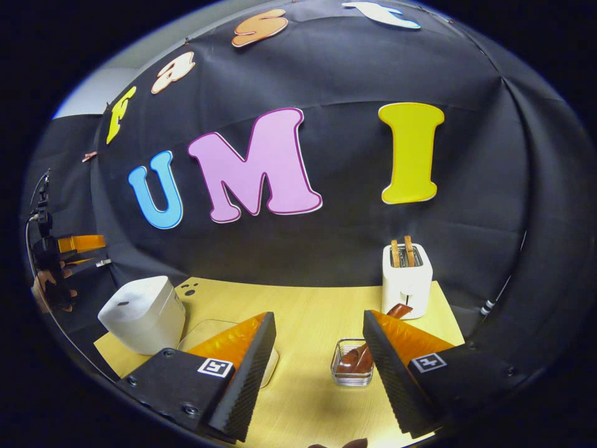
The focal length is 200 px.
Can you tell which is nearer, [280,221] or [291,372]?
[291,372]

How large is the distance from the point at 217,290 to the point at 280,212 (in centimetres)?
50.9

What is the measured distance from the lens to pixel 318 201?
0.502m

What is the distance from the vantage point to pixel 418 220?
51.2cm

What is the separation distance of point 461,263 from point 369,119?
559 mm

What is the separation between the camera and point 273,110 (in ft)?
1.355

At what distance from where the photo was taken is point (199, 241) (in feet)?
2.215

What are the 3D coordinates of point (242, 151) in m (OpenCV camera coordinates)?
(-0.146, -0.211, 0.468)

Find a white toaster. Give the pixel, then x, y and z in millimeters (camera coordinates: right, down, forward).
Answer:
(407,280), at (246, 145, 389)

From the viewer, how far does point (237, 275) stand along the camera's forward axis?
77.7 centimetres

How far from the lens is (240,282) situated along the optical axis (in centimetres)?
79.6

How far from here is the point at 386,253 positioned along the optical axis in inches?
20.57

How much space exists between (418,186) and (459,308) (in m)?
0.551

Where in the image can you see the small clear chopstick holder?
(351,375)

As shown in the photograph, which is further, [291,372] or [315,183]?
[315,183]

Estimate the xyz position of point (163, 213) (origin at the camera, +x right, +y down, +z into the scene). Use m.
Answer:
(-0.498, -0.049, 0.614)

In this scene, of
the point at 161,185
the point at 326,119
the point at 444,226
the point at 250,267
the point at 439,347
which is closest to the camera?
the point at 439,347

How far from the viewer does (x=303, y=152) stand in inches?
17.90

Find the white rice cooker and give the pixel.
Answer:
(144, 314)

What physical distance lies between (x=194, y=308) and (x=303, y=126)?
30.65 inches

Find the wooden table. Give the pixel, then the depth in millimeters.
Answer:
(309, 305), 591 millimeters
